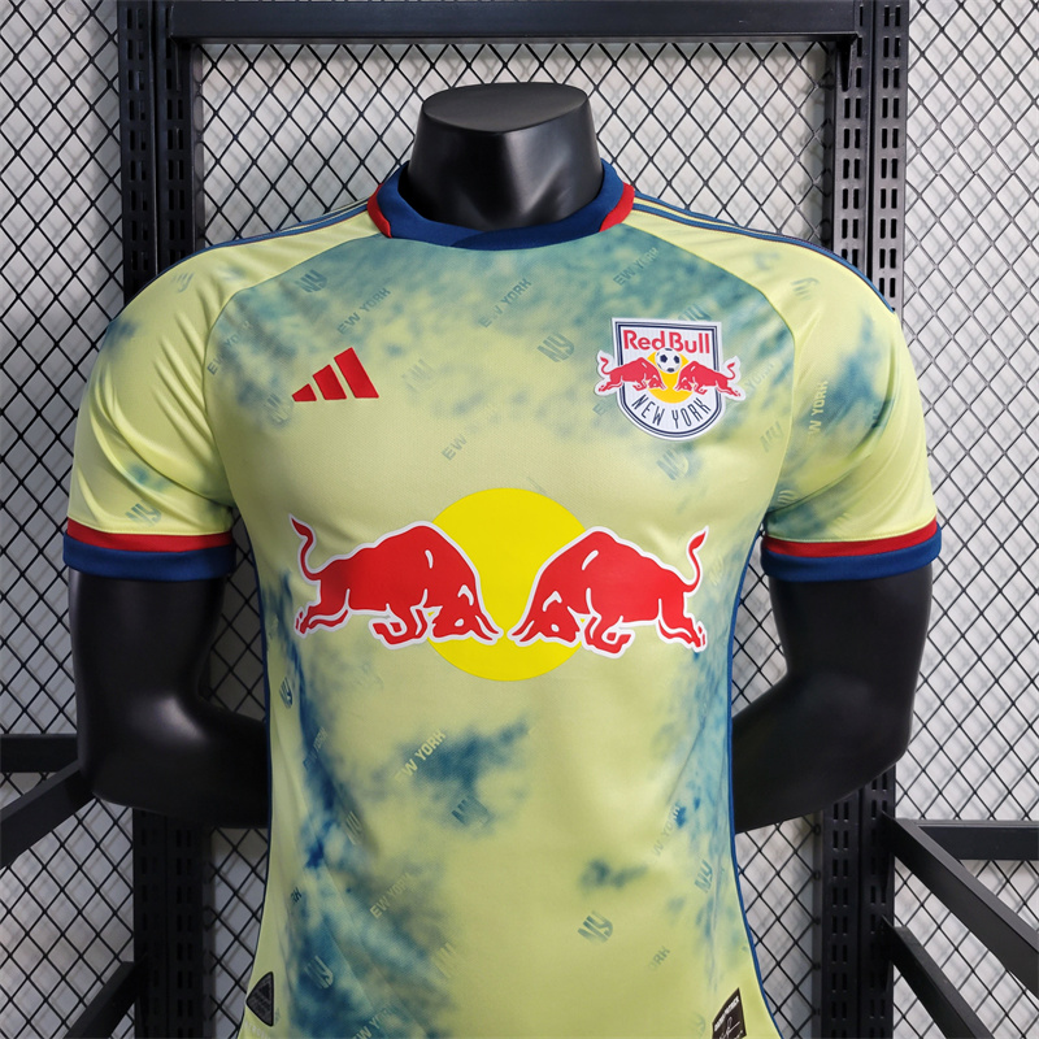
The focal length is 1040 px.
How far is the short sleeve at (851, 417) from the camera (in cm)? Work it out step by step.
Edge pixels: (868, 290), (909, 571)
True span ≈ 18.6 cm
Apparent span = √((909 - 868)² + (571 - 290)²) = 284 px
Depth = focal length · true span / apparent span = 1040 · 18.6 / 284 = 68.1 cm
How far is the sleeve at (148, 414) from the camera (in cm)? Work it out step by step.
Edge pixels: (188, 259), (188, 580)
True span ≈ 21.6 cm
Apparent span = 580 - 259 = 321 px
Depth = focal length · true span / apparent span = 1040 · 21.6 / 321 = 70.0 cm
